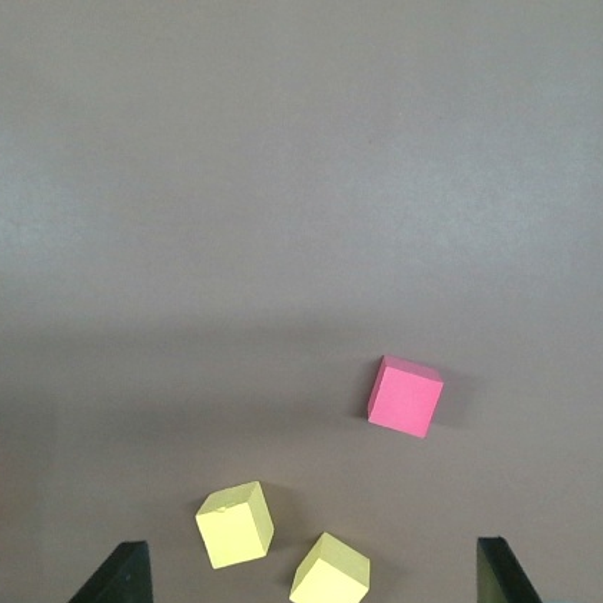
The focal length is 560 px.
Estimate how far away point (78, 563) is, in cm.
65.1
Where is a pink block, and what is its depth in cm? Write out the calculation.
Pixel: (407, 387)
Opposite edges: (373, 386), (435, 406)
Apparent span = √((435 - 373)² + (406 - 386)²) = 65 px
Real span ≈ 6.3 cm
Depth = focal length · real span / apparent span = 560 · 6.3 / 65 = 54.3 cm
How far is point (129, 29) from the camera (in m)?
0.556
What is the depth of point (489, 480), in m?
0.615
